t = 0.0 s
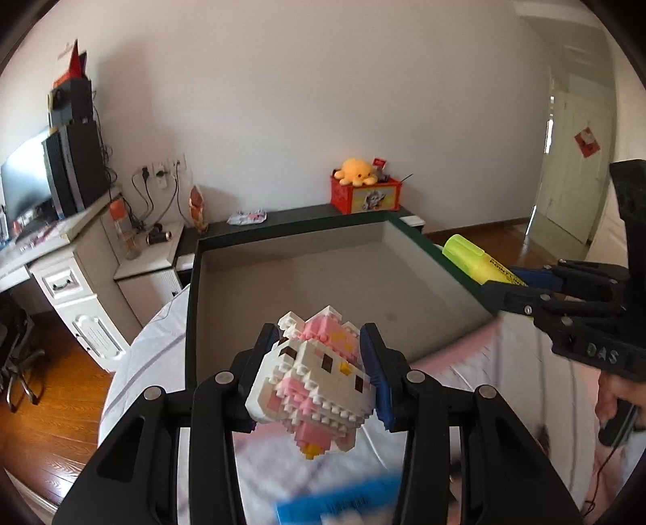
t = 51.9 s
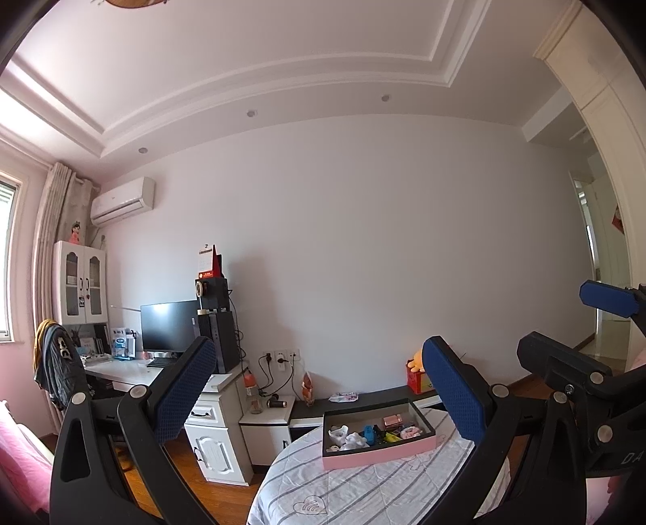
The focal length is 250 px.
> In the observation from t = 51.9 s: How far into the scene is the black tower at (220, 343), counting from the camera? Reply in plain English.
Judging by eye, the black tower at (220, 343) is 132 cm from the camera.
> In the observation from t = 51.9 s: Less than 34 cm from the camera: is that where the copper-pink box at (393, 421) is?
No
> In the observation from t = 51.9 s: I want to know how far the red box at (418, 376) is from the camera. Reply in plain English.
Along the camera's viewing axis, the red box at (418, 376) is 136 cm out.
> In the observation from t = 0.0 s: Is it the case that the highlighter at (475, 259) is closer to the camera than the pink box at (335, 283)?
Yes
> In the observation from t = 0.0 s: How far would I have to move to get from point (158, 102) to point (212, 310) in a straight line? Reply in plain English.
The distance of point (158, 102) from point (212, 310) is about 112 cm.
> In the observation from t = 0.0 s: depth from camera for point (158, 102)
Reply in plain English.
Looking through the camera, point (158, 102) is about 77 cm away.
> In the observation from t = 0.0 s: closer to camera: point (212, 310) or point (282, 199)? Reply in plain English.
Out of point (212, 310) and point (282, 199), closest to the camera is point (212, 310).
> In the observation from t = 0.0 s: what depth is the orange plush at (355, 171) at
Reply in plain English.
The distance from the camera to the orange plush at (355, 171) is 111 cm.
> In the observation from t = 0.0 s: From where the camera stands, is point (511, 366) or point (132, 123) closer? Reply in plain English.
Looking at point (511, 366) and point (132, 123), what sits nearer the lens is point (511, 366).
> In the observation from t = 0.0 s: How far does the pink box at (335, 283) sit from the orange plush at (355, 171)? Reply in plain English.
The distance from the orange plush at (355, 171) to the pink box at (335, 283) is 94 cm.
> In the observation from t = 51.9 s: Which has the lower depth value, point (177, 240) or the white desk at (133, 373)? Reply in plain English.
Looking at point (177, 240) and the white desk at (133, 373), the camera sits closer to the white desk at (133, 373).
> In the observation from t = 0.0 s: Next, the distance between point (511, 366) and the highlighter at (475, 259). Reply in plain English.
The real-world distance between point (511, 366) and the highlighter at (475, 259) is approximately 16 cm.
